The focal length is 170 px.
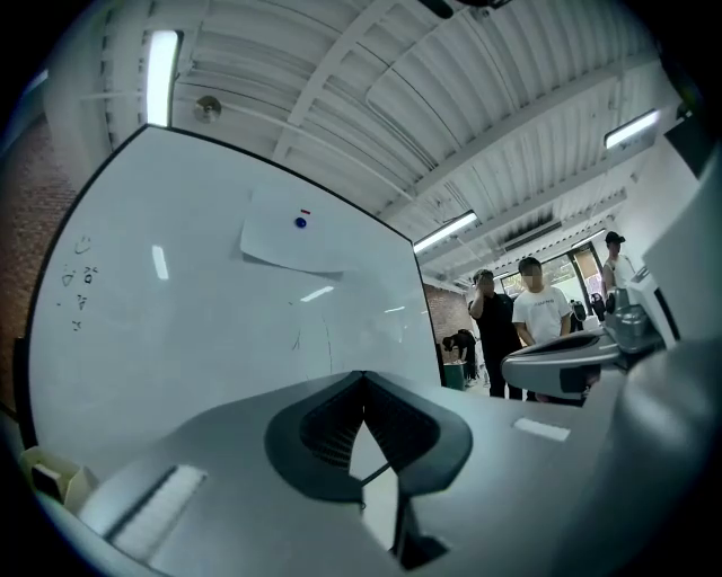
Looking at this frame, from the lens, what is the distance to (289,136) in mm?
1089

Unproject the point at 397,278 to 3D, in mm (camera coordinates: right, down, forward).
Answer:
(150, -37, 667)

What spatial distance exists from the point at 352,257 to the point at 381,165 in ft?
5.317

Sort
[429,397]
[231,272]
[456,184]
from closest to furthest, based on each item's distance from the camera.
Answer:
[429,397]
[231,272]
[456,184]

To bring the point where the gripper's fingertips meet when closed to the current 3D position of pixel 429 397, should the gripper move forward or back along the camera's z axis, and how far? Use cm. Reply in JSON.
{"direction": "back", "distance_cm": 4.5}

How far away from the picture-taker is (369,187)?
6.078ft

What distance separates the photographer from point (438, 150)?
1.399 m

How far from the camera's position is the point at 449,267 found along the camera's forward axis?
425.1 cm

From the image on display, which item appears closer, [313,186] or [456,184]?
[313,186]

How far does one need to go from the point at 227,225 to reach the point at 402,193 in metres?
1.822

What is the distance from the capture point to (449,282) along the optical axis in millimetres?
4523

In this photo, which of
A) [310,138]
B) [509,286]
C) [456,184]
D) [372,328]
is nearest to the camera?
[372,328]

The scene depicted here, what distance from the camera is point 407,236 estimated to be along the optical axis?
284.4cm

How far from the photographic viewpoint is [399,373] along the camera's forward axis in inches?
19.34

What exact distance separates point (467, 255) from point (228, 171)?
4.448m

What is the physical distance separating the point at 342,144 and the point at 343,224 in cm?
137.9

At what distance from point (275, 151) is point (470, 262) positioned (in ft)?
14.972

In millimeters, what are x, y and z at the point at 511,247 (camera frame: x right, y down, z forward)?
(3361, -909, 2993)

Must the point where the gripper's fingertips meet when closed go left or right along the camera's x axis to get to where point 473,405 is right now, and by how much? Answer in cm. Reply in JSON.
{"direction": "right", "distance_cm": 3.9}

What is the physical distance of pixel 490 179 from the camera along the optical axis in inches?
67.33

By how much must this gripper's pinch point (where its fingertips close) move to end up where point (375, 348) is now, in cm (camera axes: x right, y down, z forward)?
(3.4, 11.6, 34.6)

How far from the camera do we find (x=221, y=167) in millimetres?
292

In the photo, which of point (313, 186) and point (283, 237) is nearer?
point (283, 237)

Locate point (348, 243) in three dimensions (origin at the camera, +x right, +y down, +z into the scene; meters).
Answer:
(-0.038, -0.139, 0.523)

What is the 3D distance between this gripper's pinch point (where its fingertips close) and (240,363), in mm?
247

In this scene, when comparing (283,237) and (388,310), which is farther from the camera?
(388,310)

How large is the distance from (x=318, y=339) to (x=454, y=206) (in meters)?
2.720
